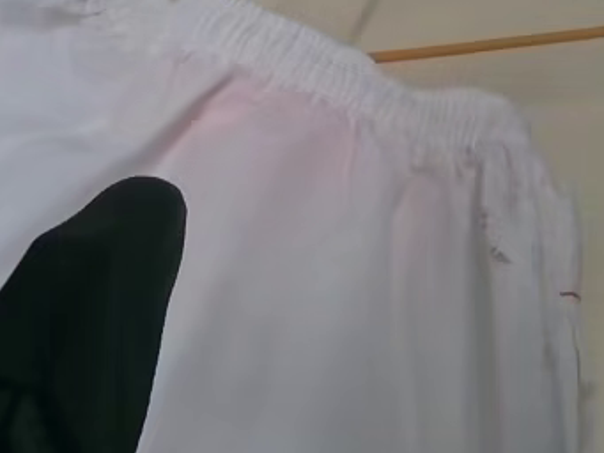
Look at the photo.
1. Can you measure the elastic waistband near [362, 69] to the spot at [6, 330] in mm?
206 mm
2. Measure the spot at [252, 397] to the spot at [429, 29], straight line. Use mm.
164 mm
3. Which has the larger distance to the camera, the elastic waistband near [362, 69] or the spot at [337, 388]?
the elastic waistband near [362, 69]
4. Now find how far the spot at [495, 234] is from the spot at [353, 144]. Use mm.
58 mm
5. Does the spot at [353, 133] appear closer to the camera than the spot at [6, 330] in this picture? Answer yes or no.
no
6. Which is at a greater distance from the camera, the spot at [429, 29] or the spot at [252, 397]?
the spot at [429, 29]
